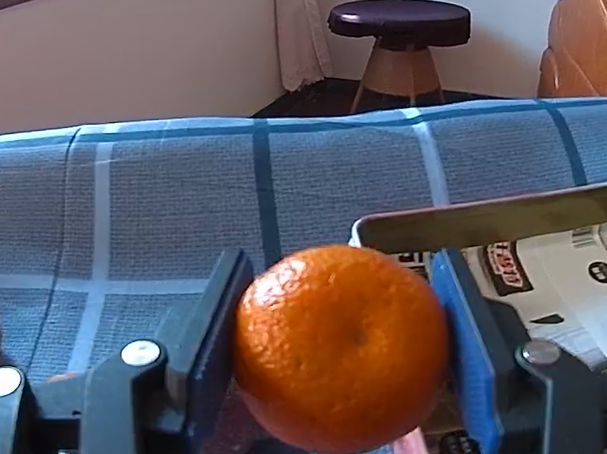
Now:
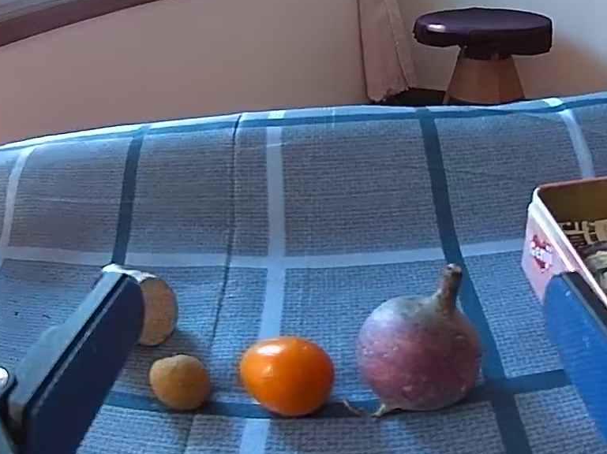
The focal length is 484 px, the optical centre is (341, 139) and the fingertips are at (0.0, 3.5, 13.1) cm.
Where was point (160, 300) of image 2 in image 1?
out of view
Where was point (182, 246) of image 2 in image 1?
[16, 266]
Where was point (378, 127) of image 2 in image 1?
[207, 143]
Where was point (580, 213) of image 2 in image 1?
[423, 241]
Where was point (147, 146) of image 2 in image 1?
out of view
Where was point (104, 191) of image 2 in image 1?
out of view
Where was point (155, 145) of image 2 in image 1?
out of view
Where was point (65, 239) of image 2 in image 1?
out of view
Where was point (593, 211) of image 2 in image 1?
[441, 239]
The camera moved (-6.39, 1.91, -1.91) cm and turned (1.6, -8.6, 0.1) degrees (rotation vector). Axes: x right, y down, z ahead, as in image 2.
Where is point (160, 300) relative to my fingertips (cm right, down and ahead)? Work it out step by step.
In image 1: out of view, so can't triangulate
Estimated depth: about 22.7 cm
Right of the camera: about -9.3 cm
Down from the camera: about 8.3 cm
From the fingertips = (right, down, depth) - fingertips = (-9.3, 8.3, 22.7) - (0.0, 3.5, 13.1) = (-9.3, 4.8, 9.6) cm
Would closing now pinch that exact spot? no
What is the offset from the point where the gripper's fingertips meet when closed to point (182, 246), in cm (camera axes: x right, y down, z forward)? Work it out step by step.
In image 1: (16, 266)
Lens distortion: too large to triangulate
Estimated depth: about 28.7 cm
Right of the camera: about -9.9 cm
Down from the camera: about 6.7 cm
From the fingertips = (right, down, depth) - fingertips = (-9.9, 6.7, 28.7) - (0.0, 3.5, 13.1) = (-9.9, 3.2, 15.6) cm
Would closing now pinch that exact spot? no
